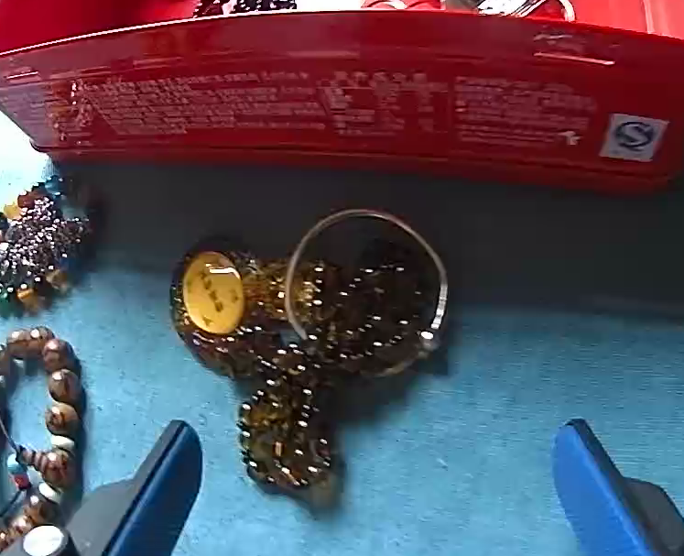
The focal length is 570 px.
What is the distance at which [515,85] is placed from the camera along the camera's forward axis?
12.5 cm

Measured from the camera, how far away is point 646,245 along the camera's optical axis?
0.484ft

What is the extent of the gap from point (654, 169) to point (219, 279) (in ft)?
0.432

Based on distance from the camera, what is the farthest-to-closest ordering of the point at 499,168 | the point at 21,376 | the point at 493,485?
the point at 21,376 > the point at 499,168 > the point at 493,485

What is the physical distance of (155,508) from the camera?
3.46 inches

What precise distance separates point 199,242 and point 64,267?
58 millimetres

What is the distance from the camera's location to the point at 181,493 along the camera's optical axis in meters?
0.100

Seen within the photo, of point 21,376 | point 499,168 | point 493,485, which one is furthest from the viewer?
point 21,376

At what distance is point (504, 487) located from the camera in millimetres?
134

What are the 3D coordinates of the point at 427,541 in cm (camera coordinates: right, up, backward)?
(2.1, -6.8, -13.3)

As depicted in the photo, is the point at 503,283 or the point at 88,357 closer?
the point at 503,283

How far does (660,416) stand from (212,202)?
0.506ft

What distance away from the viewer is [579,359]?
0.141 meters

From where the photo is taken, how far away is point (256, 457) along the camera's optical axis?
0.146 m

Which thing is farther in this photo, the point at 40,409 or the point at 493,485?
the point at 40,409

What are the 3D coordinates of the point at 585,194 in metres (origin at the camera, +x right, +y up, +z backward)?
(0.073, 0.026, -0.158)

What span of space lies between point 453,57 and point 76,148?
5.87 inches

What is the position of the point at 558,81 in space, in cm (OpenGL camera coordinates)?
(5.0, 4.7, -11.9)

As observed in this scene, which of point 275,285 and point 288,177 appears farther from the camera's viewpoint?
point 288,177

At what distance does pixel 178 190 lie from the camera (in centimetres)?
19.3

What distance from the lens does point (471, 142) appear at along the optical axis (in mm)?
150

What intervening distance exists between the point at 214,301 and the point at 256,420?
4.0cm

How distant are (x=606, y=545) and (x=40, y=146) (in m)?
0.230
